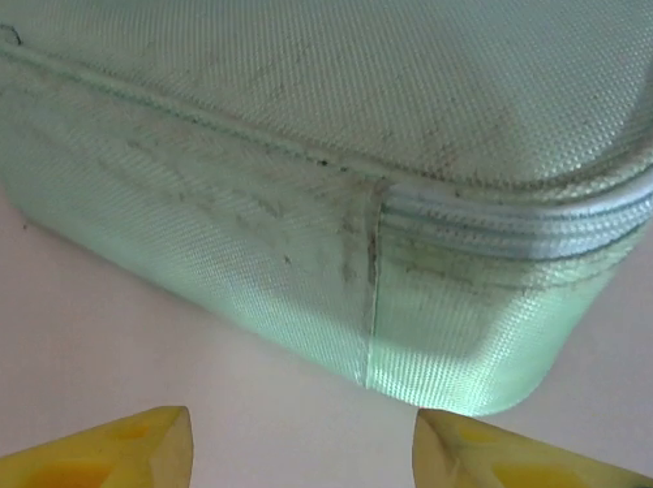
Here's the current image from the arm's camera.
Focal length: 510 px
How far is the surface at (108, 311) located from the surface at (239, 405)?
6.3 centimeters.
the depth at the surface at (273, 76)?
12.4 centimeters.
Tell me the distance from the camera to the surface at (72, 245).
20.4 centimeters.
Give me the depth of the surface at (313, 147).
11.0 centimeters.
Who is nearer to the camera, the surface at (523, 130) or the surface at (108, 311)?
The surface at (523, 130).
